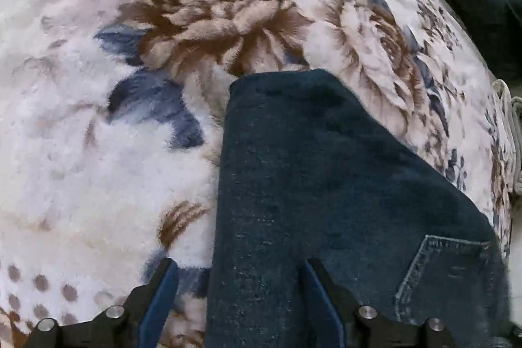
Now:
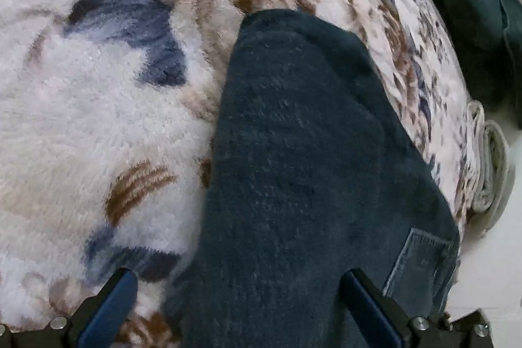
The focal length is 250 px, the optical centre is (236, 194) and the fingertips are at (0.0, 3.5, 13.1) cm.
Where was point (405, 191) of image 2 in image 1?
[406, 199]
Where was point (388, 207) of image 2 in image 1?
[384, 216]
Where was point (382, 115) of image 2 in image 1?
[362, 134]
